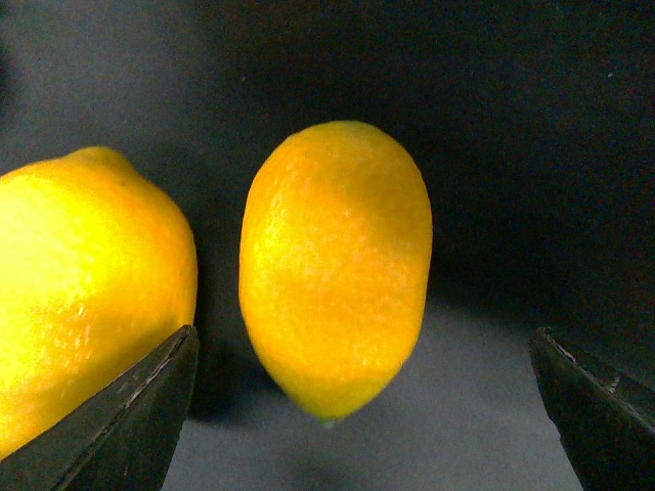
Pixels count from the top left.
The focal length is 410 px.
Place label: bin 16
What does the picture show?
Two shiny yellow-orange, rounded objects, one of them cut off at the left edge, sit on a dark surface between black gripper fingers.
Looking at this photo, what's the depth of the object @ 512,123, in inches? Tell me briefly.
Close to 5.7 inches.
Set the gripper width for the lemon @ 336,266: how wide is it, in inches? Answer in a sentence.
It measures about 1.9 inches.
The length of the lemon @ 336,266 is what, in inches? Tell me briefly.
Looks like 3.1 inches.
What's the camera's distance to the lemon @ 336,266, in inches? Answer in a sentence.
The camera is 3.7 inches from the lemon @ 336,266.
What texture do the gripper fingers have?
They have fine parallel ridges or lines along their surface.
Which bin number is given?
Bin 16
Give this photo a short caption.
Gripper over yellow-orange fruit-like objects
